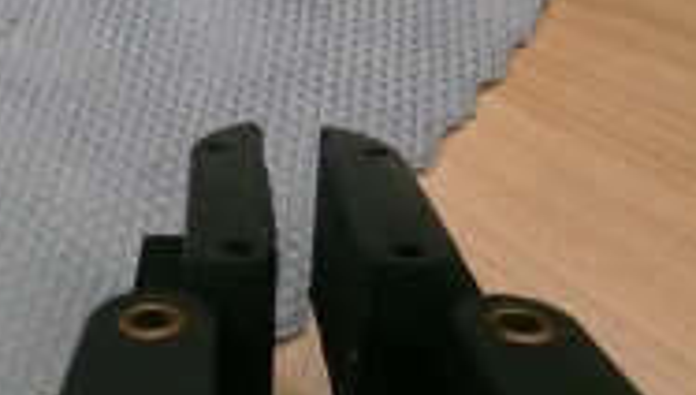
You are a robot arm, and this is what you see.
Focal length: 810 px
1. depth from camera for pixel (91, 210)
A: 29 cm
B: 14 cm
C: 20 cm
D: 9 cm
B
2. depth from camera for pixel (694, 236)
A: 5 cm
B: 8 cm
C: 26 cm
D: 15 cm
D
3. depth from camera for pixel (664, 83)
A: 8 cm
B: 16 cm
B
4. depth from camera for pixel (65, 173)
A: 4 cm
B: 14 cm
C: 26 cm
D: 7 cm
B
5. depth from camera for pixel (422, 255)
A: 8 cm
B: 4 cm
A
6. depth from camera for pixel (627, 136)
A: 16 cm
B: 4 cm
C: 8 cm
A
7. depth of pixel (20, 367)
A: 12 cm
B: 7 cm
A
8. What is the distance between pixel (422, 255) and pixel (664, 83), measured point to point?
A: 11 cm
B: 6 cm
A
